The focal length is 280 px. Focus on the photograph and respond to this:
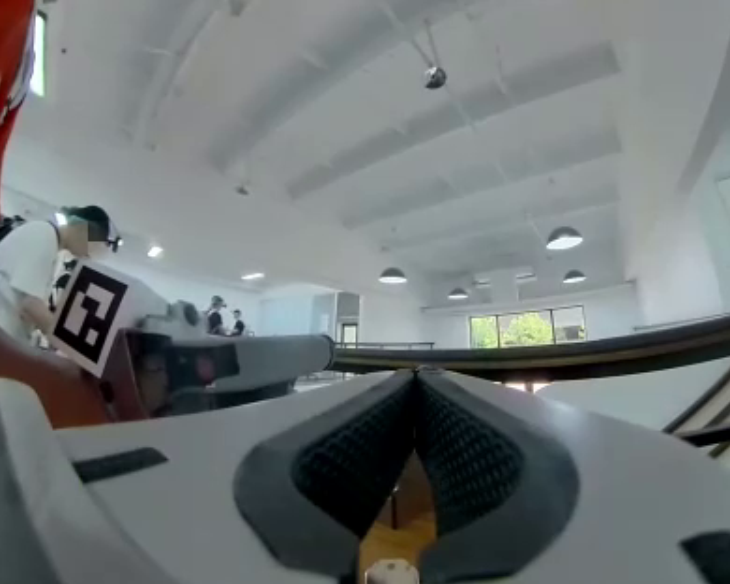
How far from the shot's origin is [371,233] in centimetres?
645.3

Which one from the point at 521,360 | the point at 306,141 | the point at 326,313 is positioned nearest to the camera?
the point at 521,360

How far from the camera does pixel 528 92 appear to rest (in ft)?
8.079

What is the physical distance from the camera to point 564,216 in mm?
4776

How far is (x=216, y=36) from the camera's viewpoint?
6.513 ft

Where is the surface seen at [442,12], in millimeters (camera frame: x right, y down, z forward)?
(589, -2429, 1644)

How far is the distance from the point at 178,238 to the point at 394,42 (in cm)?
611.7

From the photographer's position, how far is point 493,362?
601 mm

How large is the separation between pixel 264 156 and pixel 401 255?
3.922 m

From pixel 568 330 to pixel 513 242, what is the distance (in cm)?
281.4

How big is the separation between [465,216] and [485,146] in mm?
2165

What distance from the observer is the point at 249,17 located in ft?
6.075

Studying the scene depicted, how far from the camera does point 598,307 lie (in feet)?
19.128

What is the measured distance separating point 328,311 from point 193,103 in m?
5.429

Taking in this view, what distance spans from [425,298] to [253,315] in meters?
4.366

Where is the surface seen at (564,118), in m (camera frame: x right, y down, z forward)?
(2.706, -2.288, 2.755)

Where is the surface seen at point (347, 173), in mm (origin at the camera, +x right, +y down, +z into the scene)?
(-336, -1909, 4356)

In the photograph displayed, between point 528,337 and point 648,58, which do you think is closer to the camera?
point 648,58

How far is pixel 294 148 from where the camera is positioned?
4.084 metres

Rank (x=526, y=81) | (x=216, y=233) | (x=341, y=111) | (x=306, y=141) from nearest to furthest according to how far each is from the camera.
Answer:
(x=526, y=81) → (x=341, y=111) → (x=306, y=141) → (x=216, y=233)

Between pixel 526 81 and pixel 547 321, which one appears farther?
pixel 547 321

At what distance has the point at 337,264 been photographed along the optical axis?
654.5 cm

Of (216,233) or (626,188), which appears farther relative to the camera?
(216,233)
